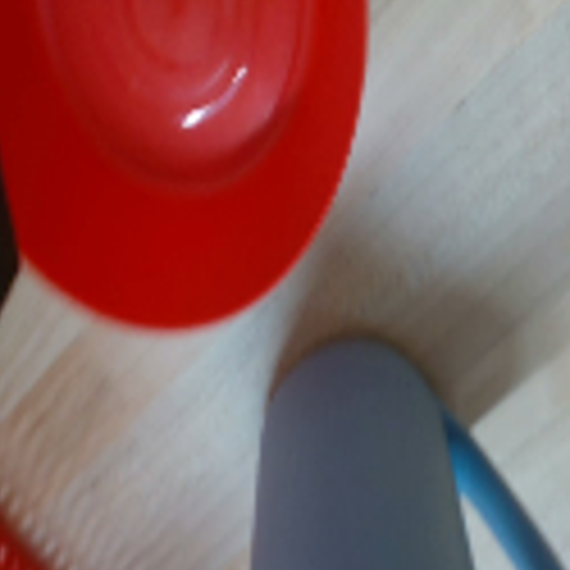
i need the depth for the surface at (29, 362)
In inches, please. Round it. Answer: 9 in
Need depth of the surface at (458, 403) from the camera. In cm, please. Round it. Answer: 22 cm
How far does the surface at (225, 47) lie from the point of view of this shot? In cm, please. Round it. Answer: 18 cm
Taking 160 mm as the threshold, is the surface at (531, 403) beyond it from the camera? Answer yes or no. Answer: yes
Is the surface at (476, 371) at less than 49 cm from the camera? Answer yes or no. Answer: yes
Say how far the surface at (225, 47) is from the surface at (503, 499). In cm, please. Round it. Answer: 15 cm
